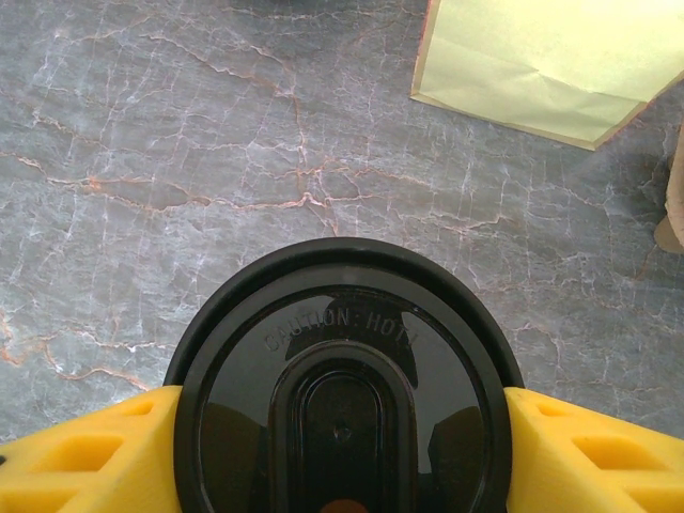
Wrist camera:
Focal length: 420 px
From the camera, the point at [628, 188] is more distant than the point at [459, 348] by 14.1 cm.
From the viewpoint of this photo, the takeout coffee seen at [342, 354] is 8.3 cm away.
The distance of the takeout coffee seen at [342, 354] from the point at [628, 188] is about 22.1 cm.
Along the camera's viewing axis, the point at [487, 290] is 21.9 cm out.
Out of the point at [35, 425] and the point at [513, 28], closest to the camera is the point at [513, 28].
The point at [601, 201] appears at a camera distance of 22.7 cm.
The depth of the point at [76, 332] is 22.1 cm.
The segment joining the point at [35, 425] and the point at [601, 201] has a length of 32.1 cm.
